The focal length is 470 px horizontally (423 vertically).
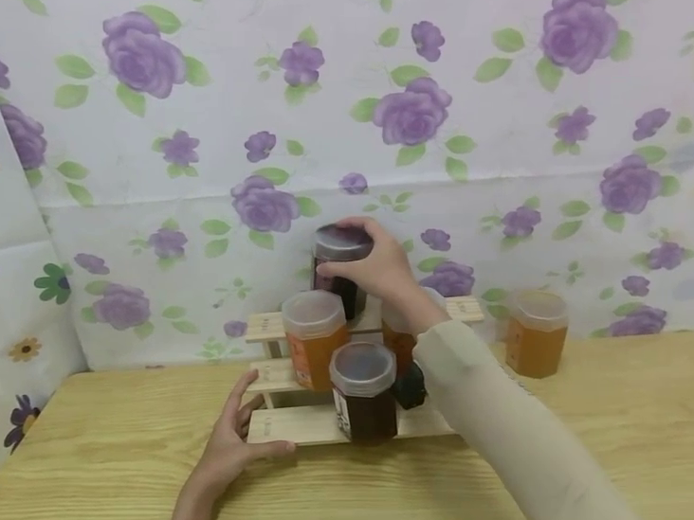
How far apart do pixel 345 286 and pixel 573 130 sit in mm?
335

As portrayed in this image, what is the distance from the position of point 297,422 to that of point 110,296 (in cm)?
32.5

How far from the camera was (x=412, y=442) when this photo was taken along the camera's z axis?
556mm

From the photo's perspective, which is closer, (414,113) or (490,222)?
(414,113)

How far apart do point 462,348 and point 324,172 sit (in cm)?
29.8

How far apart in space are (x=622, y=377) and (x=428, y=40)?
541 mm

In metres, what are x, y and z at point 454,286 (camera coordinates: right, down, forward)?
(0.153, 0.042, 0.664)

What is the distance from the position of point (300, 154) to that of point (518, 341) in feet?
1.271

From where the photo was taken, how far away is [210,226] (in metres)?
0.593

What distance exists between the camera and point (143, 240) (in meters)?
0.597

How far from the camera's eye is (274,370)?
1.903ft

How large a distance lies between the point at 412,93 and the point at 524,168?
17.1 cm

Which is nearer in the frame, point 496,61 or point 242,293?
point 496,61

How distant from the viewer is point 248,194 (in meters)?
0.579

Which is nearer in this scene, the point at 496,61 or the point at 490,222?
the point at 496,61

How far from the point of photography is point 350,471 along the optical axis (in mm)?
532

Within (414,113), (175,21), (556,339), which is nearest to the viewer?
(175,21)

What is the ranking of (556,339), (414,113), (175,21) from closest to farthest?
(175,21)
(414,113)
(556,339)

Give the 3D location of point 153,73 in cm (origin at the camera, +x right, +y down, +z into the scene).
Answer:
(-20.5, -21.9, 49.4)

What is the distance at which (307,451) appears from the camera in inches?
21.56

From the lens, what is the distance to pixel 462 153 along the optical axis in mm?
563

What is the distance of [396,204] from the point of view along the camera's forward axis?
0.594 m

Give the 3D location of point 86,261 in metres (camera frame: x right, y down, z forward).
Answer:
(-0.341, 0.002, 0.604)
